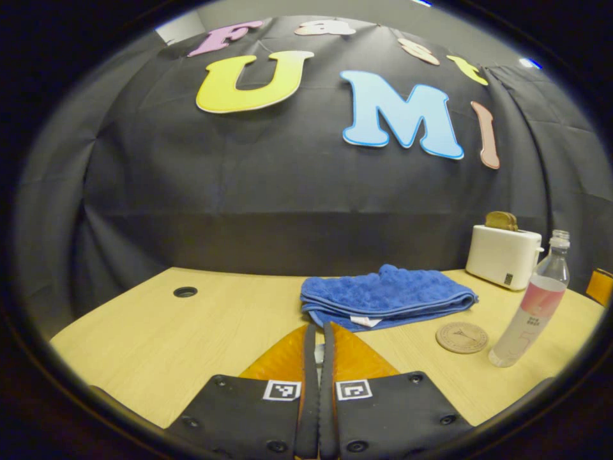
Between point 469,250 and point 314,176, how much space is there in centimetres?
55.0

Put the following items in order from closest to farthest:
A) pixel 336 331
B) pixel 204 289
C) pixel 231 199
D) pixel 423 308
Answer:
pixel 336 331, pixel 423 308, pixel 204 289, pixel 231 199

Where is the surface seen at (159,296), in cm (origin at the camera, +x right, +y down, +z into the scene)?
(-33.9, 16.6, 35.5)

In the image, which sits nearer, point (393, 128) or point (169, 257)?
point (393, 128)

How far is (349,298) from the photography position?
0.349 meters

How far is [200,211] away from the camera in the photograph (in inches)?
19.23

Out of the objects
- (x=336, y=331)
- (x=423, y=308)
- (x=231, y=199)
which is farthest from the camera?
(x=231, y=199)

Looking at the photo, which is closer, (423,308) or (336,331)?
(336,331)

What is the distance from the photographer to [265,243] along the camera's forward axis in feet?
1.664

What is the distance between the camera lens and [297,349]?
98 millimetres

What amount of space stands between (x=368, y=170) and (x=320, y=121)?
0.637ft

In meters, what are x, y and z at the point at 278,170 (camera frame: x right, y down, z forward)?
(-0.069, -0.166, 0.478)

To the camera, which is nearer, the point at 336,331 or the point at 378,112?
the point at 336,331

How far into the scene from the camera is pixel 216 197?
484 mm

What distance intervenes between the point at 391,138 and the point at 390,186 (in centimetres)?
15.5

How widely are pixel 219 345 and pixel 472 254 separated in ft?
2.211

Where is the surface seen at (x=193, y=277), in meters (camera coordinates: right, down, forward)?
(-0.314, 0.145, 0.488)

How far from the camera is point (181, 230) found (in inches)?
19.53

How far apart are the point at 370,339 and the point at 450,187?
1.699 feet

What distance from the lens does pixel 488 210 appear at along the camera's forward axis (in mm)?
484

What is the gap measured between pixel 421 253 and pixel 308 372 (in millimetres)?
547

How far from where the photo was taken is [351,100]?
452 millimetres

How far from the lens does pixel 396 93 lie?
44.2 cm
